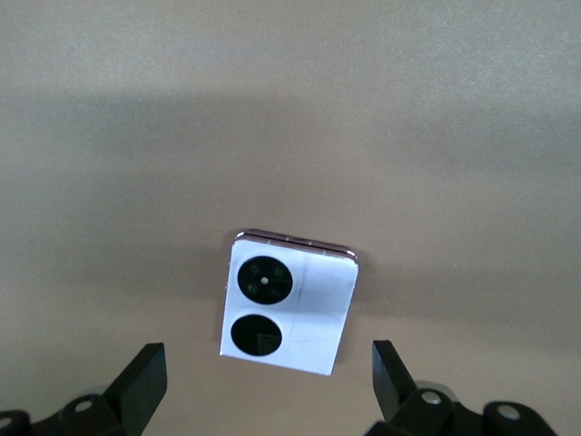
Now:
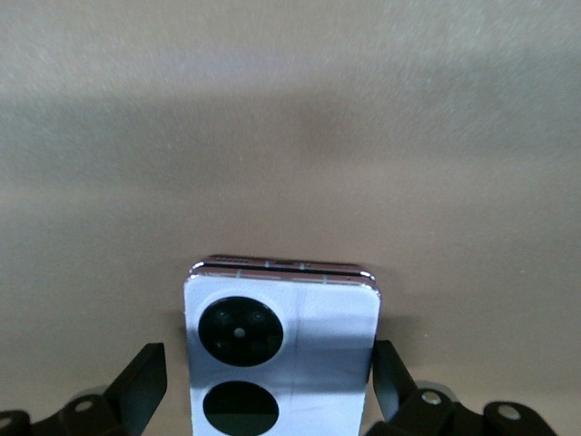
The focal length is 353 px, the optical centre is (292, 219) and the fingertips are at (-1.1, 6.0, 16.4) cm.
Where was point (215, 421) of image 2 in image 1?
[237, 341]
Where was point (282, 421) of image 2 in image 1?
[283, 348]
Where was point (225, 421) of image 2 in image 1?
[244, 343]
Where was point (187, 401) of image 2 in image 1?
[218, 327]
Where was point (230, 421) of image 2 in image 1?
[248, 343]
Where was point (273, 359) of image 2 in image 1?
[283, 302]
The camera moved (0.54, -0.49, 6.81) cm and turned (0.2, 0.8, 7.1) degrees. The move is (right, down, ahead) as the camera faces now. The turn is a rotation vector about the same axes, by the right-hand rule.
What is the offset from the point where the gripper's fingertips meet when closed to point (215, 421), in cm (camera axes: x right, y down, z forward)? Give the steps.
Same point in image 1: (237, 341)
Lens distortion: small
With the camera's turn undone = (237, 341) rotated by (-0.2, -0.8, -7.1) degrees = (248, 349)
Disparity in y = 349 - 421 = -72 px
Pixels from centre = 349 - 219 = 130 px
Depth = (focal length * move down - pixels from centre * move ahead) / disparity = (353 * (-0.49) - 130 * 6.81) / (-72) = (-172.97 - 885.3) / (-72) = -1058.27 / (-72) = 14.7 cm
Right of the camera = (x - centre x) * depth / focal length = (215 - 292) * 14.7 / 353 = -3.2 cm
Down from the camera = (y - centre y) * depth / focal length = (421 - 219) * 14.7 / 353 = 8.4 cm
Offset = (right, down, depth) - fingertips = (-3.2, 8.4, 14.7) - (-1.1, 6.0, 16.4) = (-2.1, 2.4, -1.7) cm
Between the fingers? no
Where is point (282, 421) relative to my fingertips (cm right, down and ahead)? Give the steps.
Same point in image 1: (283, 348)
Lens distortion: small
With the camera's turn undone = (283, 348) rotated by (-0.2, -0.8, -7.1) degrees = (294, 350)
Disparity in y = 350 - 421 = -71 px
Pixels from centre = 350 - 219 = 131 px
Depth = (focal length * move down - pixels from centre * move ahead) / disparity = (353 * (-0.49) - 131 * 6.81) / (-71) = (-172.97 - 892.11) / (-71) = -1065.08 / (-71) = 15.0 cm
Right of the camera = (x - centre x) * depth / focal length = (282 - 292) * 15.0 / 353 = -0.4 cm
Down from the camera = (y - centre y) * depth / focal length = (421 - 219) * 15.0 / 353 = 8.6 cm
Offset = (right, down, depth) - fingertips = (-0.4, 8.6, 15.0) - (-1.1, 6.0, 16.4) = (0.7, 2.6, -1.4) cm
Between the fingers? no
